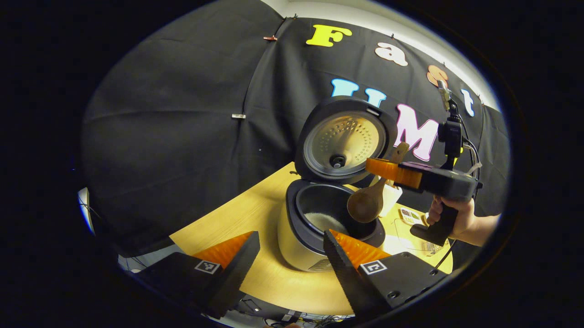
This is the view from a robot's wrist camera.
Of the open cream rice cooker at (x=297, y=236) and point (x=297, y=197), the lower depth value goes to the open cream rice cooker at (x=297, y=236).
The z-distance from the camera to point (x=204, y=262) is 6 centimetres.
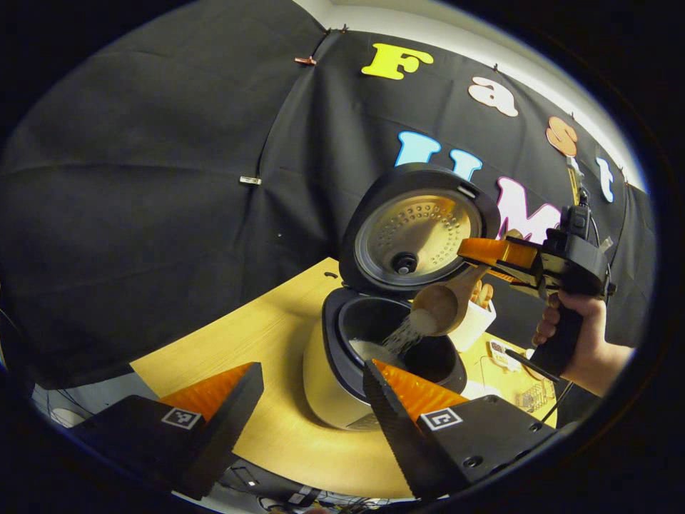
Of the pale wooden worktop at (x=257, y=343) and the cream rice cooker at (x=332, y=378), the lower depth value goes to the cream rice cooker.
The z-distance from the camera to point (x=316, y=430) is 24 centimetres.
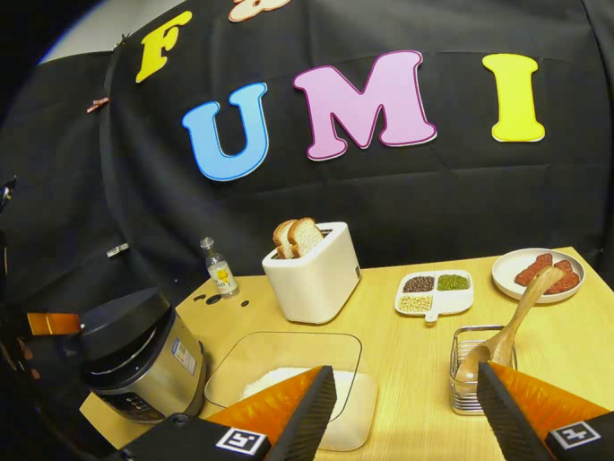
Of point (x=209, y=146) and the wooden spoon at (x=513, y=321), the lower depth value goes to the wooden spoon at (x=513, y=321).
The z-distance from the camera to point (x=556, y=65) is 46 centimetres.
